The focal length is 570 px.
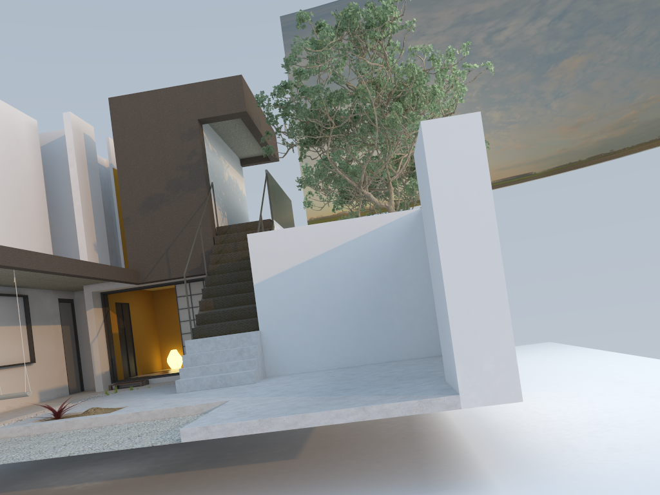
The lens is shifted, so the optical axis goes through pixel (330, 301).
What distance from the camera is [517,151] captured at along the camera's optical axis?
2049 cm

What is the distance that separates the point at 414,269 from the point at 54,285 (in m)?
6.96

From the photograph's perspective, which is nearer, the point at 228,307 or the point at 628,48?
the point at 228,307

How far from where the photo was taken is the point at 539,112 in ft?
65.7

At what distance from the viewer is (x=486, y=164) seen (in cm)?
459

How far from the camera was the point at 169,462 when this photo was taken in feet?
23.4

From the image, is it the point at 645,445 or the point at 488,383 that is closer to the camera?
the point at 488,383

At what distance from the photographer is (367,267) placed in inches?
342

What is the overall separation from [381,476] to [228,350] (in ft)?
12.8

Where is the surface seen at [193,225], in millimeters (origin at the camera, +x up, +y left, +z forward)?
(1488, 2681, 11141)

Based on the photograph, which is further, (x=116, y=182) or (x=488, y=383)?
(x=116, y=182)

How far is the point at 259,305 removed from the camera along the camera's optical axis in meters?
8.82

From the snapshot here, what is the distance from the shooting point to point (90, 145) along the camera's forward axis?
12.4 meters

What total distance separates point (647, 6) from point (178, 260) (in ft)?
54.2

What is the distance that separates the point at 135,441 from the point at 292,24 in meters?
22.5

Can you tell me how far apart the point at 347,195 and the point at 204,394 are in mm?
10738

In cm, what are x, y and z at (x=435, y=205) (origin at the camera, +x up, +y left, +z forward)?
(78, -86, 462)

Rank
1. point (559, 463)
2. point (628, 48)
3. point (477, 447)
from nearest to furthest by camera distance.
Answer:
1. point (559, 463)
2. point (477, 447)
3. point (628, 48)

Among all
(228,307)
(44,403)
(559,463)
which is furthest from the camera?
(44,403)

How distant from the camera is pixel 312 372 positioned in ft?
28.2

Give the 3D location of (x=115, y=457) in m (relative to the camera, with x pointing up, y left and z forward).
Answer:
(-2.18, 3.01, 7.96)

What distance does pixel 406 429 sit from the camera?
7179mm

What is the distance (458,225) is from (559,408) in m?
3.74
